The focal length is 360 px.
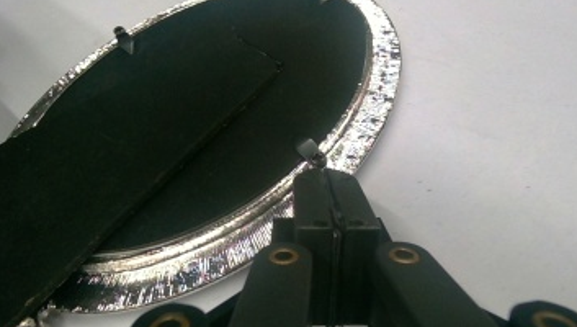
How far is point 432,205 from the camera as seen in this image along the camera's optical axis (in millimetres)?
113

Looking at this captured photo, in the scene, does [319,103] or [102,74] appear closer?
[319,103]

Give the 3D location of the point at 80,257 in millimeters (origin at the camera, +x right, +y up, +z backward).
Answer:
(-52, -24, -88)

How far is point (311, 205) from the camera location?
8.0 cm

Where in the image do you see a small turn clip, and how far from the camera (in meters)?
(311, 154), 0.099 meters

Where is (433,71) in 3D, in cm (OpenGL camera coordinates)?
(5.9, 3.7, -14.4)

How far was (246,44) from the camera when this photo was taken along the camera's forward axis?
145 mm

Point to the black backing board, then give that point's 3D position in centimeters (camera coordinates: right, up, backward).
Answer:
(272, 128), at (-0.5, 1.1, -11.1)

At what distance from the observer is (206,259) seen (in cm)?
8.8

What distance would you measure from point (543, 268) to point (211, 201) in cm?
9.5

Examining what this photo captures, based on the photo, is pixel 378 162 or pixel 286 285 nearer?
pixel 286 285

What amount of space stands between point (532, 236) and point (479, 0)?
115 mm

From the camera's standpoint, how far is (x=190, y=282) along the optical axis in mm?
86

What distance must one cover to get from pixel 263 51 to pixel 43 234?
0.317 feet

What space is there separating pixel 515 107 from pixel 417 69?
3.9 centimetres

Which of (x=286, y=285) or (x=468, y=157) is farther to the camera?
(x=468, y=157)

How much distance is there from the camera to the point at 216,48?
14.7 centimetres

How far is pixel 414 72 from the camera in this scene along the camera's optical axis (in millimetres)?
144

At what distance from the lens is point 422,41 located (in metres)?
0.154
